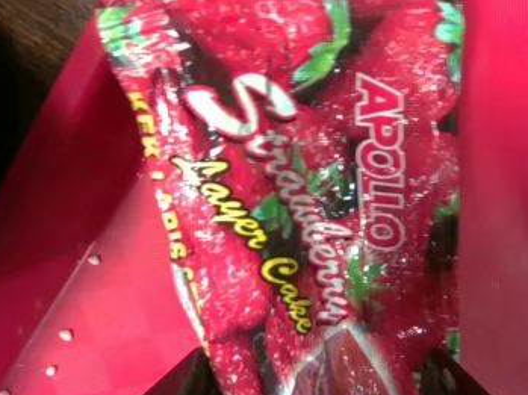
What is the depth value of the red wrapper at pixel (298, 214), in inches?

3

In its own camera frame, must the tool tip rise or drop to point straight at the red wrapper at pixel (298, 214)?

up

